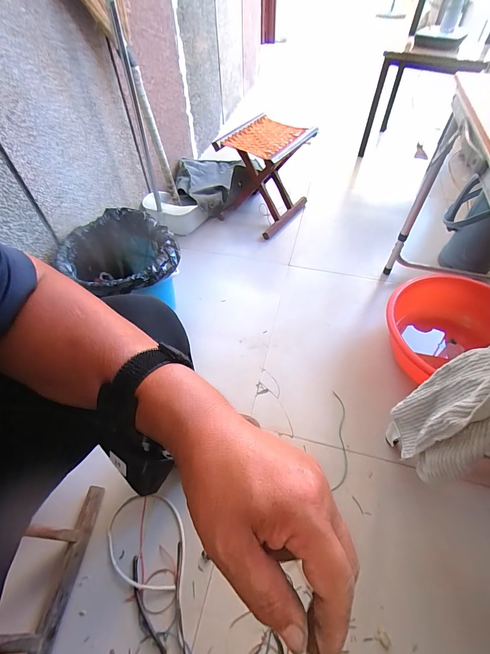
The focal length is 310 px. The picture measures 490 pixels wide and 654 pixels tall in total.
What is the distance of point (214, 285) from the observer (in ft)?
3.444

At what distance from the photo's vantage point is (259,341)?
35.26 inches

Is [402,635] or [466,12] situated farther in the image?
[466,12]

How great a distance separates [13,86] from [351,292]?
3.265ft

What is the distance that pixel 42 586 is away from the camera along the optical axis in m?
0.547

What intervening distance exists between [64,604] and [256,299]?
81.6 cm

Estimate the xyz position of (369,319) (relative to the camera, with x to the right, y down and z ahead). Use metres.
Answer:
(0.396, -0.025, 0.971)

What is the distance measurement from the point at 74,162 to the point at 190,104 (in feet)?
2.622

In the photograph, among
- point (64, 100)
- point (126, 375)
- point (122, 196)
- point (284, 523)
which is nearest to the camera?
point (284, 523)

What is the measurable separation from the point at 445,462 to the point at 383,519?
0.299 meters

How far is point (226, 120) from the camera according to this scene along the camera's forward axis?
5.538ft

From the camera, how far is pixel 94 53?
2.778 feet

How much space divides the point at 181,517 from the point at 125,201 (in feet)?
3.271

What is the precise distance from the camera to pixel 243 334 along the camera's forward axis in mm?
908

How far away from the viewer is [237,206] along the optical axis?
4.089ft

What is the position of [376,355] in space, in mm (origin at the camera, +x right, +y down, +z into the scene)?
(393, 85, 910)

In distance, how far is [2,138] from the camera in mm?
647

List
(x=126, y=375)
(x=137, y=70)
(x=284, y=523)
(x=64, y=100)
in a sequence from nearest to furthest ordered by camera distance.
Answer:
(x=284, y=523), (x=126, y=375), (x=64, y=100), (x=137, y=70)

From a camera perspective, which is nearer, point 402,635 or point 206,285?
point 402,635

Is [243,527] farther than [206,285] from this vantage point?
No

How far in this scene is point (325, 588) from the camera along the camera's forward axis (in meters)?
0.156

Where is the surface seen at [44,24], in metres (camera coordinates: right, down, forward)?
(-0.453, -0.683, 0.690)

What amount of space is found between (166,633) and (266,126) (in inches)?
53.26
